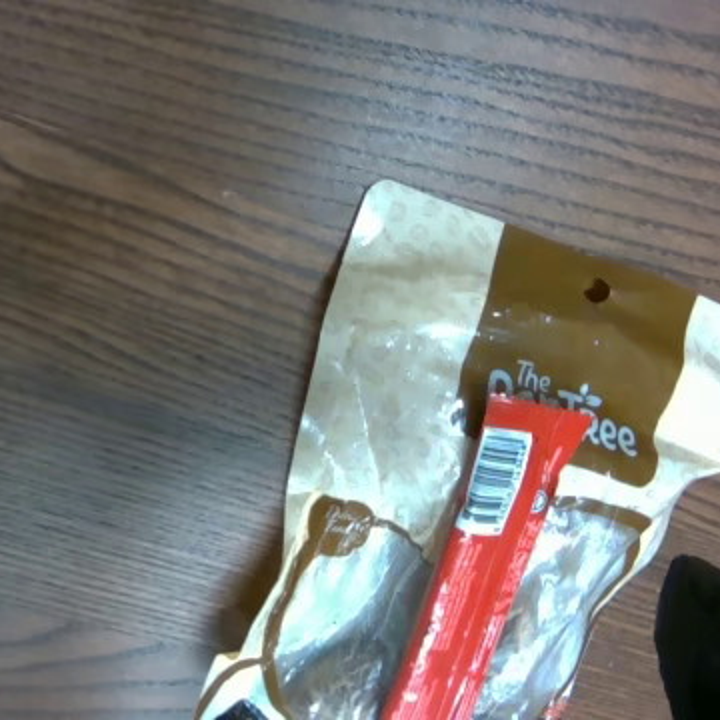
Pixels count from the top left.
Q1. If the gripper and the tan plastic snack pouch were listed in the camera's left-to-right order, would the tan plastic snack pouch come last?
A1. yes

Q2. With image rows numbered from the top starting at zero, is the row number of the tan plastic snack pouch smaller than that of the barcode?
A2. yes

